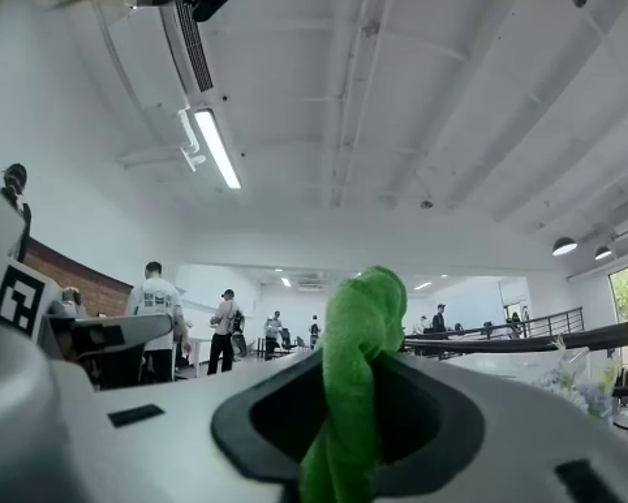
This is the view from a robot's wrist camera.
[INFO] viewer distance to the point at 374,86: 178.6cm
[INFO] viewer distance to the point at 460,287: 482.0cm
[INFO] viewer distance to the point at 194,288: 399.5cm
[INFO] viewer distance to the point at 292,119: 224.2cm
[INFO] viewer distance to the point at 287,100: 201.3cm
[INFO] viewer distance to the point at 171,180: 308.4cm
